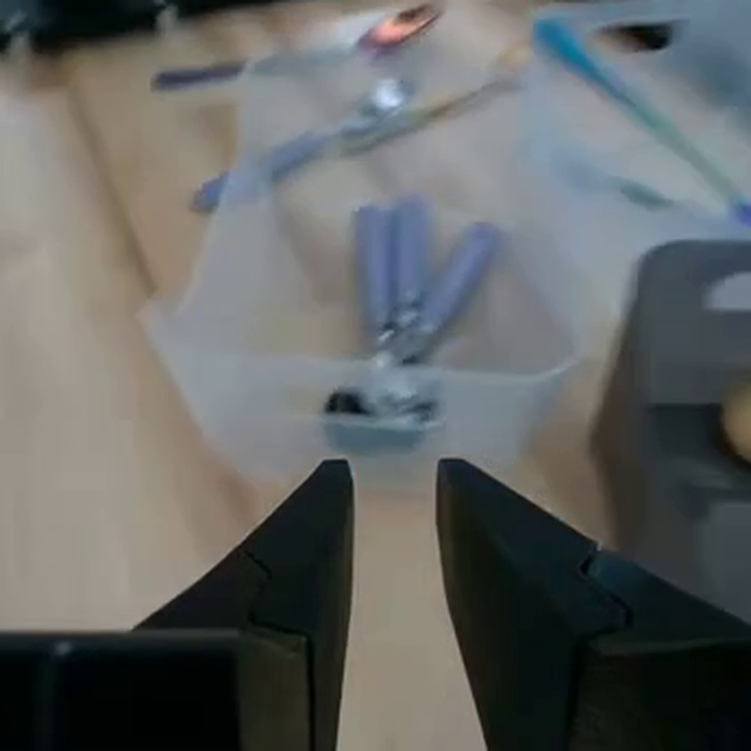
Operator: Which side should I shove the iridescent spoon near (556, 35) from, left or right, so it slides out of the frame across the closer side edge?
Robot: Left.
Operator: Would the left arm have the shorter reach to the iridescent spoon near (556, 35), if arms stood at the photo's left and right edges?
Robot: No.
